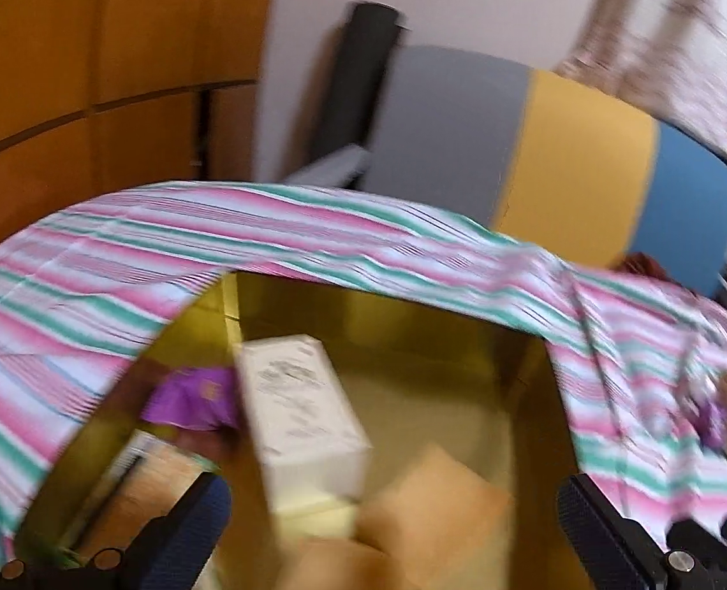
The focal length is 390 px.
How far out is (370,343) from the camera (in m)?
0.328

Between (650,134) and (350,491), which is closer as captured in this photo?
(350,491)

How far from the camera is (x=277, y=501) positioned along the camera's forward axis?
0.180 metres

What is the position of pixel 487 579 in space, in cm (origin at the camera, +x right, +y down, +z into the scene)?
(7.0, 16.0, 17.1)

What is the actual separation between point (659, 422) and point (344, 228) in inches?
17.28

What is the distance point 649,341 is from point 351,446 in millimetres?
440

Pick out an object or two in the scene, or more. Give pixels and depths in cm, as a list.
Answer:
- tan blocks (383, 565): 13.7 cm
- white carton (300, 412): 19.6 cm
- gold box (536, 399): 26.7 cm

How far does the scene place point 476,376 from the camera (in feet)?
1.036

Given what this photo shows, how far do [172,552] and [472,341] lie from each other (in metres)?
0.275

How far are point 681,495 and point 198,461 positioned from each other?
365 mm

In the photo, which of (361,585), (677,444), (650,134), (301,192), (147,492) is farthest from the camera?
(650,134)

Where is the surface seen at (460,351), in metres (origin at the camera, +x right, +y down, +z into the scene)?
(0.079, 0.046, 0.313)

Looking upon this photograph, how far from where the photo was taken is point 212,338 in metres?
0.312

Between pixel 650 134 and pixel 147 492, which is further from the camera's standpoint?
pixel 650 134

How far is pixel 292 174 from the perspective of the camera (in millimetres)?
1422

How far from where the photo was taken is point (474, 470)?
238 millimetres

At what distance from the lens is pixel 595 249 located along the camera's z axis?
92.1cm

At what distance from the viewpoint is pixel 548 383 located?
10.07 inches
